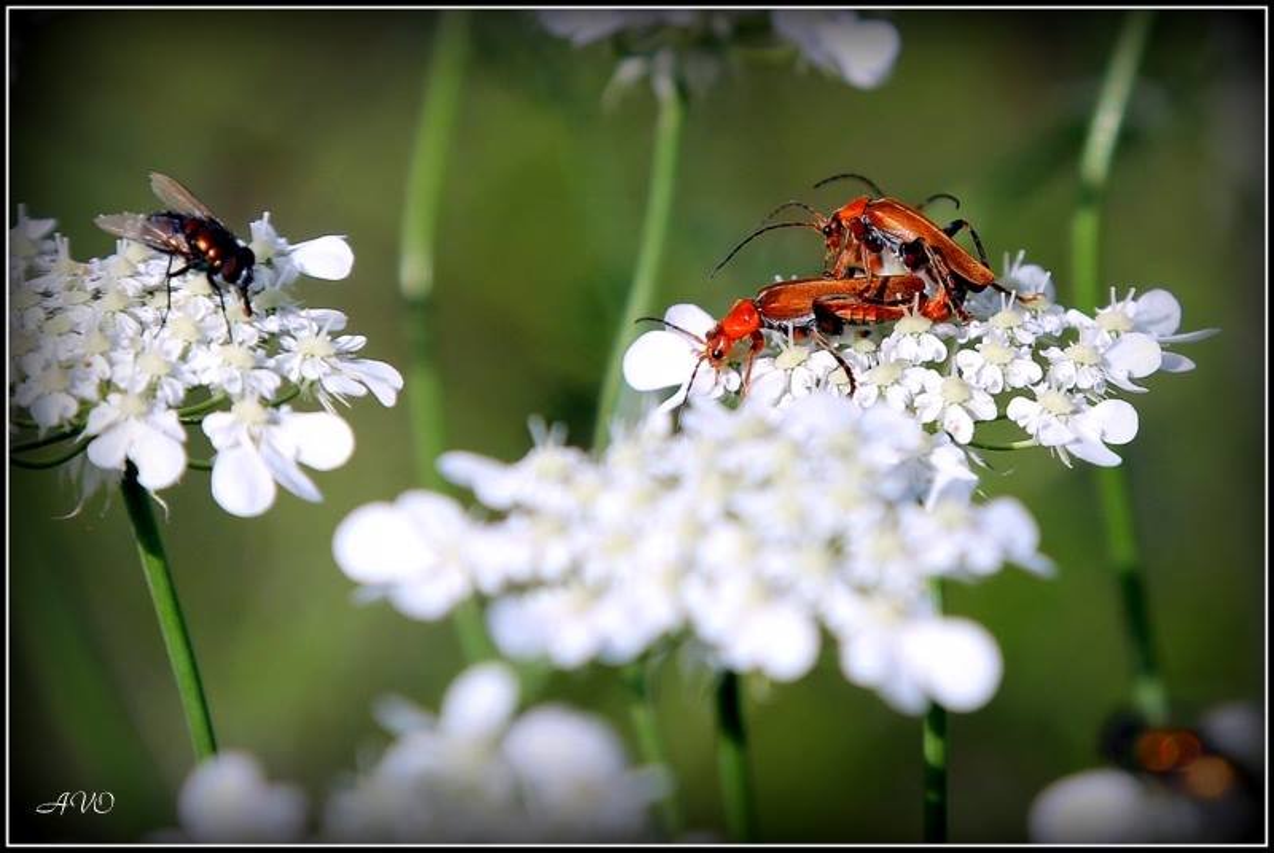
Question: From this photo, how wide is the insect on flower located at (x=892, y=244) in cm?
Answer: 0.3 cm

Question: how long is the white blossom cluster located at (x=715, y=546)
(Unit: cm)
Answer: 2.4 cm

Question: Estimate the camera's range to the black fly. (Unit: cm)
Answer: 7.5 cm

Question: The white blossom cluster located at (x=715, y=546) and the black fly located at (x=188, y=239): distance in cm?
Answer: 2.6 cm

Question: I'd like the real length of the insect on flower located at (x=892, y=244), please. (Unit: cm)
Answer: 1.0 cm

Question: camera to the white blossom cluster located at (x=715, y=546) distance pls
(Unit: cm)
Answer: 6.3 cm

